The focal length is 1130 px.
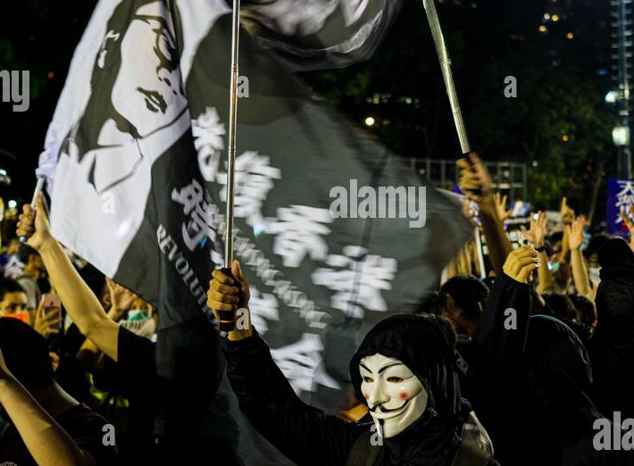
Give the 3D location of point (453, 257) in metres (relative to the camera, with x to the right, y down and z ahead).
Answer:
(0.53, 0.10, 4.42)

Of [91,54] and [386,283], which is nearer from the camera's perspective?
[386,283]

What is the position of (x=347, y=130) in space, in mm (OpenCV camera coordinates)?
(129, -426, 4716)

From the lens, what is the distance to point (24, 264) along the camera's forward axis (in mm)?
14045

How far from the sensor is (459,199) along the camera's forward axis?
4.67m

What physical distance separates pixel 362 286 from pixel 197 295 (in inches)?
27.1

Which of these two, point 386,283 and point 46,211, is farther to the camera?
point 46,211

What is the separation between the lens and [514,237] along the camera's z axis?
43.1 ft

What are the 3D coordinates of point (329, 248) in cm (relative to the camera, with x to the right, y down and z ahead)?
(5, 6, 452)

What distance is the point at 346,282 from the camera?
4.47 meters

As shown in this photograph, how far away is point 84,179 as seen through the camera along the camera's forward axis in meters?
5.07

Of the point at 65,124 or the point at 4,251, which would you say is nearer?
the point at 65,124

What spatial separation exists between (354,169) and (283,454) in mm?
1229

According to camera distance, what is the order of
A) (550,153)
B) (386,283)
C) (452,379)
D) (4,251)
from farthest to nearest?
(550,153), (4,251), (386,283), (452,379)

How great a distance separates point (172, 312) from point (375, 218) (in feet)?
2.96

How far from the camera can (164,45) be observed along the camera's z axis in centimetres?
513

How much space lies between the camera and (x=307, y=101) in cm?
478

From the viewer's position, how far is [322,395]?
4.37 m

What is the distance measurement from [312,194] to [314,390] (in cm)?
82

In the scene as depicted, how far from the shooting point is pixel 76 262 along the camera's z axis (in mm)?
14264

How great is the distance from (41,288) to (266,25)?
27.1ft

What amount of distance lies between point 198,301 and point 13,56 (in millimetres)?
27966

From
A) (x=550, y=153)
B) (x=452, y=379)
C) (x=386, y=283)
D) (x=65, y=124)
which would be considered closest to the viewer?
(x=452, y=379)
